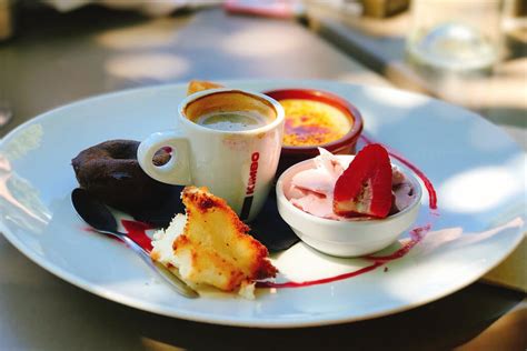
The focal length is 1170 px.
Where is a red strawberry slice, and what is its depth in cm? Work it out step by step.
Location: (365, 184)
Opposite edges: (351, 216), (381, 147)
Size in the image = √((381 − 351)² + (216 − 147)²) = 75 px
Actual size ≈ 4.0 cm
Depth = focal length × actual size / size in the image = 1170 × 4.0 / 75 = 62.4 cm
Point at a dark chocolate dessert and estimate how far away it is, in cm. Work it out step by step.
Location: (123, 179)
Opposite edges: (78, 154), (179, 209)
Size in the image = √((179 − 78)² + (209 − 154)²) = 115 px
Actual size ≈ 6.7 cm
Depth = focal length × actual size / size in the image = 1170 × 6.7 / 115 = 68.2 cm
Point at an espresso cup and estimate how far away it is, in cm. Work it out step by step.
Location: (221, 147)
Opposite edges: (138, 151), (280, 143)
Size in the image = √((280 − 138)² + (151 − 143)²) = 142 px
Actual size ≈ 8.2 cm
Depth = focal length × actual size / size in the image = 1170 × 8.2 / 142 = 67.6 cm
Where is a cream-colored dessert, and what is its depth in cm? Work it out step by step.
Location: (211, 246)
Opposite edges: (172, 220), (271, 277)
Size in the image = √((271 − 172)² + (277 − 220)²) = 114 px
Actual size ≈ 6.0 cm
Depth = focal length × actual size / size in the image = 1170 × 6.0 / 114 = 61.6 cm
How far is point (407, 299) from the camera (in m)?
0.591
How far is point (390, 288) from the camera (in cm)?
60.9
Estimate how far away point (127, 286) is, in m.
0.603
